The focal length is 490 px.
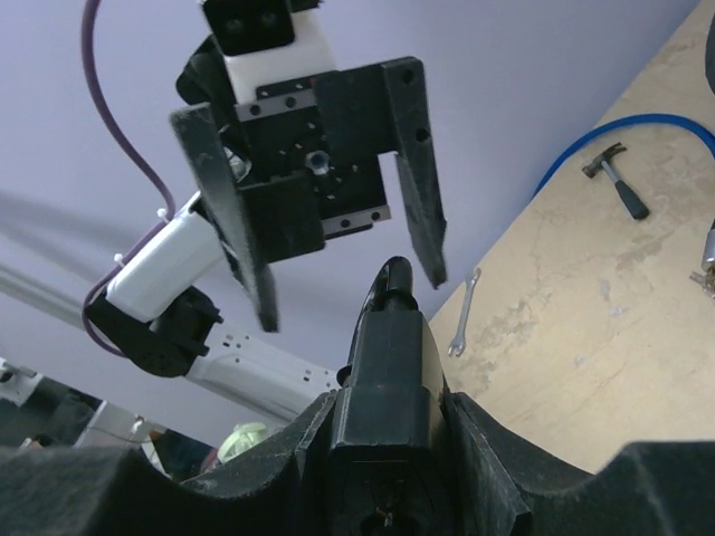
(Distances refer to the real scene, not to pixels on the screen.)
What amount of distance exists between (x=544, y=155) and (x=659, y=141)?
215mm

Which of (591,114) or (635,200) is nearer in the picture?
(635,200)

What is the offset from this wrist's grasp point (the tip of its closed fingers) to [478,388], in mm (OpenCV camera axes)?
(161, 132, 525)

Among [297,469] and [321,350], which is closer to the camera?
[297,469]

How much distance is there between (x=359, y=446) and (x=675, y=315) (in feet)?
1.57

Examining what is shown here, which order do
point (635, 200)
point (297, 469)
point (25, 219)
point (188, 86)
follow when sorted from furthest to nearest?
point (25, 219) > point (635, 200) > point (188, 86) > point (297, 469)

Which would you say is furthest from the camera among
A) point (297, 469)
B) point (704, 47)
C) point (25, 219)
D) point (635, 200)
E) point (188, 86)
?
point (25, 219)

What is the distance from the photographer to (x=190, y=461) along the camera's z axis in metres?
1.55

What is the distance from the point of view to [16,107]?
2.516 ft

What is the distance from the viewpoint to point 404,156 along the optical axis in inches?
10.35

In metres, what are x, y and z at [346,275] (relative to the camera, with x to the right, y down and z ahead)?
(-0.017, 0.013, 0.890)

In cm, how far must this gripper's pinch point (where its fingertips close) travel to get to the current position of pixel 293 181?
17.0

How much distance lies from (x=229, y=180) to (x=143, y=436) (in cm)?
132.7

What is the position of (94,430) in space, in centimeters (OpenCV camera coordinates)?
(-66.9, 41.6, 128.9)

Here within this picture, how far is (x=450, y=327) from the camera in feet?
2.68

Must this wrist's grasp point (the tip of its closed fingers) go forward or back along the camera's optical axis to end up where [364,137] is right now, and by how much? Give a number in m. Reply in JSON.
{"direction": "forward", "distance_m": 0.133}

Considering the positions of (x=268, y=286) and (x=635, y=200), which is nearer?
(x=268, y=286)

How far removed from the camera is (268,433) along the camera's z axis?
1.14 m

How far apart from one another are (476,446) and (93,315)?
0.52m

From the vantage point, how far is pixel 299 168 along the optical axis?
295 mm

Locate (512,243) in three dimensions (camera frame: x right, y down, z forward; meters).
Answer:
(0.259, -0.040, 0.789)

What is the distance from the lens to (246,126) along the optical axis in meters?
0.28

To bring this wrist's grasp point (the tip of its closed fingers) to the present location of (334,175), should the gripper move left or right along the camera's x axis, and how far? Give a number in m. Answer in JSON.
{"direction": "left", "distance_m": 0.025}

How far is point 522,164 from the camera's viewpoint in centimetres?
81.1

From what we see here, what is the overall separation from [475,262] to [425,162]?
2.159 feet

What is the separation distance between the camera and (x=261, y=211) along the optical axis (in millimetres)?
291

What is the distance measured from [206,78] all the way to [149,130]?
50.9cm
